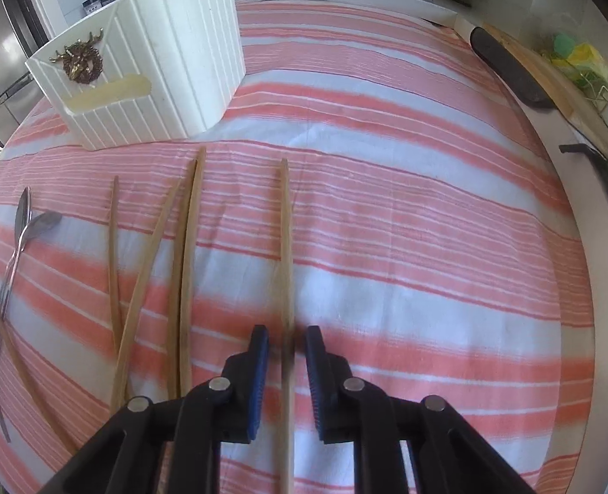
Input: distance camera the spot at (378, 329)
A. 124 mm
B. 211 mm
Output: A.
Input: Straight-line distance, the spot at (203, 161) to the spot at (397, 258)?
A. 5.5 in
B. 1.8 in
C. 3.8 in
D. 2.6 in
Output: A.
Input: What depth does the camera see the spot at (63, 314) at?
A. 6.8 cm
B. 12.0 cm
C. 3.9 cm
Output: B.
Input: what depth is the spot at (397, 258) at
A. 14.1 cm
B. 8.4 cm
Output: A.
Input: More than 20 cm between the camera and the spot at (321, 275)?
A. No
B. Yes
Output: A.
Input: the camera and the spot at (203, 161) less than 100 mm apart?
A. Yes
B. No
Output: B.
